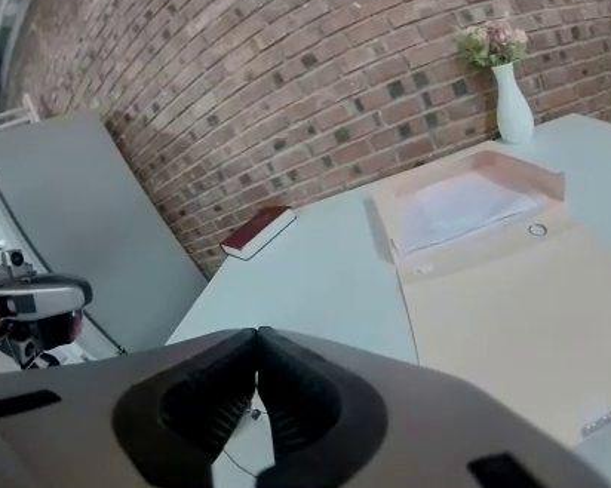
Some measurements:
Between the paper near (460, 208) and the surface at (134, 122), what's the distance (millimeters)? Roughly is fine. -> around 1153 millimeters
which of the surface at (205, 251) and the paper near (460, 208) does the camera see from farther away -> the surface at (205, 251)
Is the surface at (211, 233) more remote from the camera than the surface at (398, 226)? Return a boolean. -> true
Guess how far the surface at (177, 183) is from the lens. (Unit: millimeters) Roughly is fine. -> around 842 millimeters
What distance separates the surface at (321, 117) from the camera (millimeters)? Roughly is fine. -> around 635 millimeters
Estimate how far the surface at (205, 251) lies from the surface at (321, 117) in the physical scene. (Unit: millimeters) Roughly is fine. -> around 805 millimeters
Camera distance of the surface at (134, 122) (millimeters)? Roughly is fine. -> around 696 millimeters
